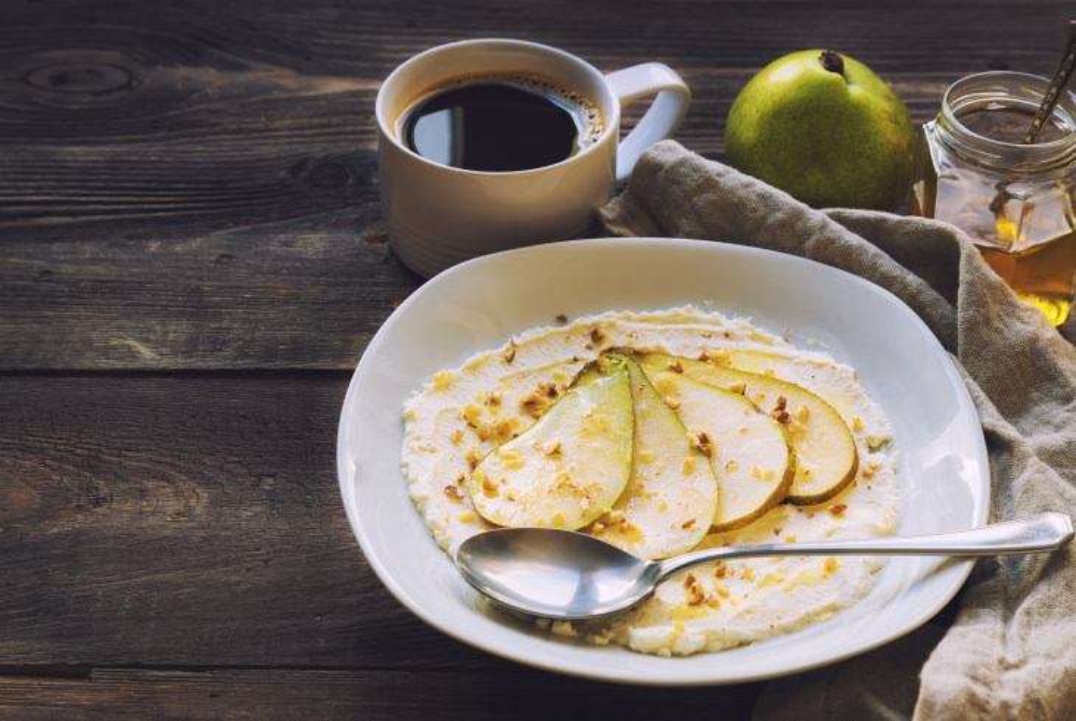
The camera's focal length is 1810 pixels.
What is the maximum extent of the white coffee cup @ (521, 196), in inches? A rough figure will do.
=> I make the white coffee cup @ (521, 196) about 5 inches.
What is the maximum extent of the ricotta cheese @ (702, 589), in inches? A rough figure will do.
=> I make the ricotta cheese @ (702, 589) about 6 inches.
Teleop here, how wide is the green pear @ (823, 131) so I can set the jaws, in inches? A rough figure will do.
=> It's about 3 inches across.
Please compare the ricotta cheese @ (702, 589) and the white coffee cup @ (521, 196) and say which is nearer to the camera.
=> Looks like the ricotta cheese.
